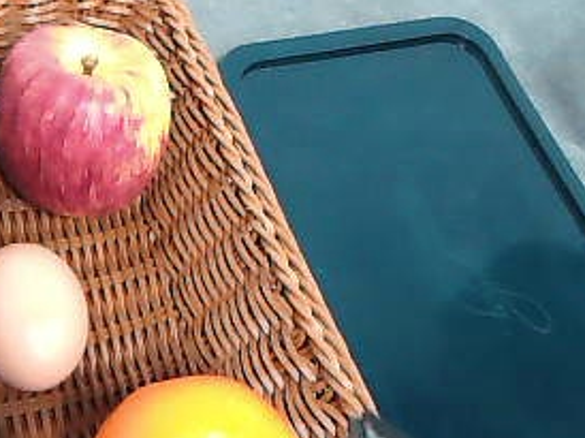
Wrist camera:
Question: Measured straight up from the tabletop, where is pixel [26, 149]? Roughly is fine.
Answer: 2 inches.

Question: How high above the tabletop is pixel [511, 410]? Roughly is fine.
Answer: 0 inches.

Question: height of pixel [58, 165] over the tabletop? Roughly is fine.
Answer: 2 inches.

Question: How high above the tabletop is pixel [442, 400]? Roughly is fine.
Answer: 0 inches.

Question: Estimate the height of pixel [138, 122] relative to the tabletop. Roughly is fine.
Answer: 3 inches.

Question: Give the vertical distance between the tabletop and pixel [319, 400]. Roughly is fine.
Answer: 2 inches.

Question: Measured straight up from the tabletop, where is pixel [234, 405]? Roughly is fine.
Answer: 3 inches.

